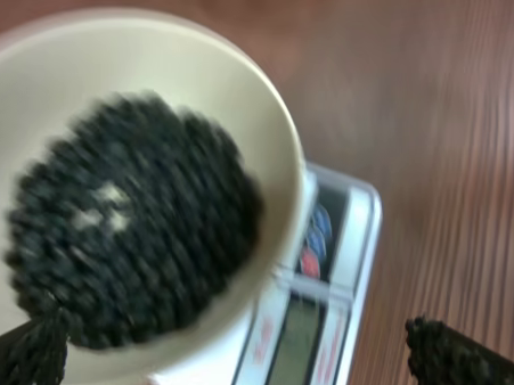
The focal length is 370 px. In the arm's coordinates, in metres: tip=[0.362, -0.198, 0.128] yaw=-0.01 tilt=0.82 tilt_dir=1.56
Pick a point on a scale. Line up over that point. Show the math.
Scale: pixel (276, 363)
Where the gripper would land: (244, 341)
Gap right in the picture: about 0.018 m
Gap up in the picture: about -0.012 m
Picture right, in the arm's axes = (cos(yaw), sin(yaw)) = (cos(-0.01), sin(-0.01)) = (1.000, -0.010)
Picture up, in the arm's axes = (-sin(yaw), cos(yaw)) = (0.010, 1.000)
Move = gap right * picture right + gap up * picture up = 0.018 * (1.000, -0.010) + (-0.012) * (0.010, 1.000) = (0.018, -0.012) m
Target = tip + move = (0.362, -0.198) + (0.018, -0.012) = (0.380, -0.210) m
Length of the move = sqrt(0.018^2 + (-0.012)^2) = 0.022 m
Lined up before moving (within 0.02 m)? 0.022 >= 0.02, so no
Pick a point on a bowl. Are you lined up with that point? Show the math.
Bowl: pixel (6, 101)
Where the gripper would land: (244, 341)
Gap right in the picture: about -0.120 m
Gap up in the picture: about 0.111 m
Picture right, in the arm's axes = (cos(yaw), sin(yaw)) = (cos(-0.01), sin(-0.01)) = (1.000, -0.010)
Picture up, in the arm's axes = (-sin(yaw), cos(yaw)) = (0.010, 1.000)
Move = gap right * picture right + gap up * picture up = -0.120 * (1.000, -0.010) + 0.111 * (0.010, 1.000) = (-0.119, 0.112) m
Target = tip + move = (0.362, -0.198) + (-0.119, 0.112) = (0.243, -0.086) m
Length of the move = sqrt((-0.119)^2 + 0.112^2) = 0.163 m
Lined up (within 0.02 m)? 0.163 >= 0.02, so no
